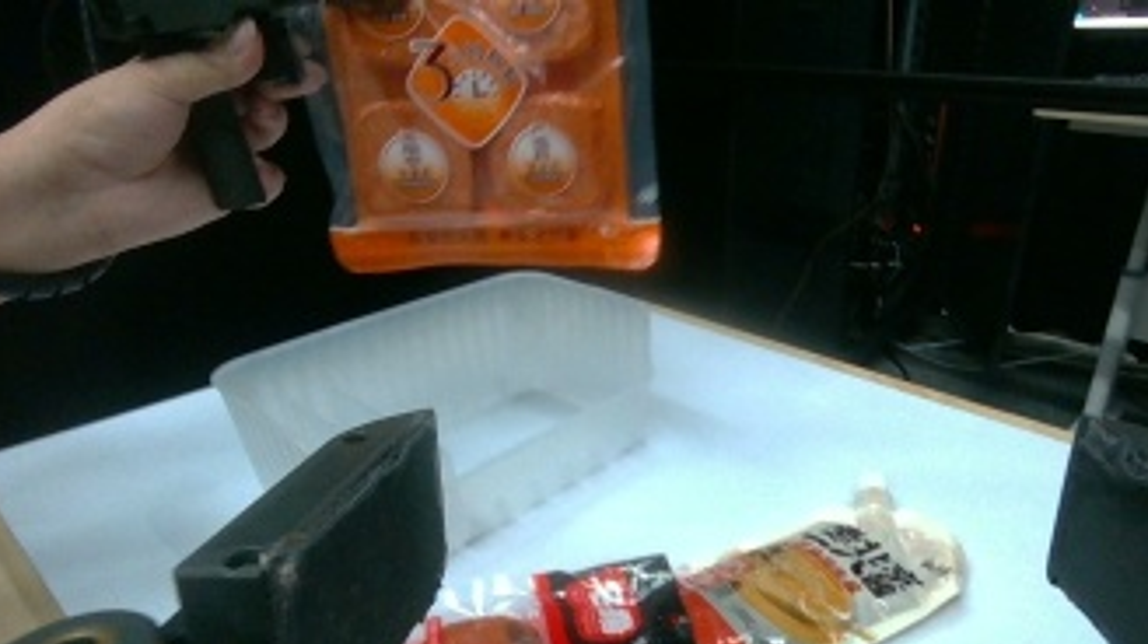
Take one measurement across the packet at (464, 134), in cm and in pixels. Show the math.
True size ≈ 17.3 cm
Edges: (320, 137), (649, 132)
Size in the image = √((649 - 320)² + (137 - 132)²) = 329 px
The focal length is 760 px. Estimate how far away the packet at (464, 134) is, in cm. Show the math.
Depth = focal length · true size / size in the image = 760 · 17.3 / 329 = 40.0 cm
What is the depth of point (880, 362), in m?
2.118
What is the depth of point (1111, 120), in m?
1.073
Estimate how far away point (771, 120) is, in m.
1.618
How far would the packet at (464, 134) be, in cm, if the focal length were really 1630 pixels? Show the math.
Depth = focal length · true size / size in the image = 1630 · 17.3 / 329 = 85.7 cm
